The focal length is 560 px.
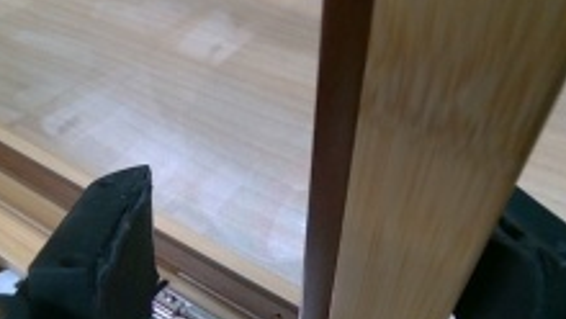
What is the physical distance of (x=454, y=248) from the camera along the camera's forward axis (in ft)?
0.227

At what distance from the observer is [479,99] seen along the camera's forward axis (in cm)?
5.6

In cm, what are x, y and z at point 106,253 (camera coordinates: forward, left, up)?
(7.2, 2.3, -1.2)

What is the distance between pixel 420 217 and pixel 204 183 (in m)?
0.190

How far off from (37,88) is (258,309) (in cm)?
22.0

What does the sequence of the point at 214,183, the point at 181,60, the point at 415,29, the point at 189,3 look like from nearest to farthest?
the point at 415,29 < the point at 214,183 < the point at 181,60 < the point at 189,3

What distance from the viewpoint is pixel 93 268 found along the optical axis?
0.069m

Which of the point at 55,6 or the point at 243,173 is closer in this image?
the point at 243,173

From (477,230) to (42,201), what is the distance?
119 millimetres

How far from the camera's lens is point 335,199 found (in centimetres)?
7.2

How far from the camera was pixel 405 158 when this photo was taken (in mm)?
63

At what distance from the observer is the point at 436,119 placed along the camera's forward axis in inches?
2.32

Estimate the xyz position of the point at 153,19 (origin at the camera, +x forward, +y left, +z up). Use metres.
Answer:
(0.319, 0.075, 0.081)

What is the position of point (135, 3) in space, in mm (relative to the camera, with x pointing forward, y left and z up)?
(328, 88, 92)

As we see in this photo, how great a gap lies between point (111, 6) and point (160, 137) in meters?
0.110

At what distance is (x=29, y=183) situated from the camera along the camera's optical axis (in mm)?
148

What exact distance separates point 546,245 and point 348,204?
2.5 centimetres

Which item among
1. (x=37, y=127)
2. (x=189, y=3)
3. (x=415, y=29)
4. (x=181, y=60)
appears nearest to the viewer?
(x=415, y=29)

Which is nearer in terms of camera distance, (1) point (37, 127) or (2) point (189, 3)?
(1) point (37, 127)

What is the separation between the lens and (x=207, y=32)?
1.014 ft

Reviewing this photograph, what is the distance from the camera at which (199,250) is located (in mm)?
134

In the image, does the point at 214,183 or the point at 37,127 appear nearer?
the point at 214,183

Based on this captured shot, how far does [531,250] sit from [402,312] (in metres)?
0.019
